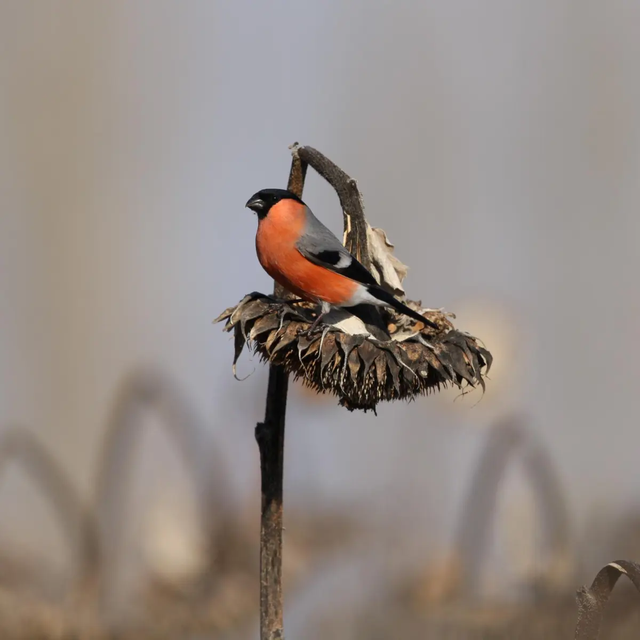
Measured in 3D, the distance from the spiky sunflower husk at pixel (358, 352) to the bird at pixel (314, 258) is 8.3 cm.
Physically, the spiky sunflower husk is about 17.3 cm in length.
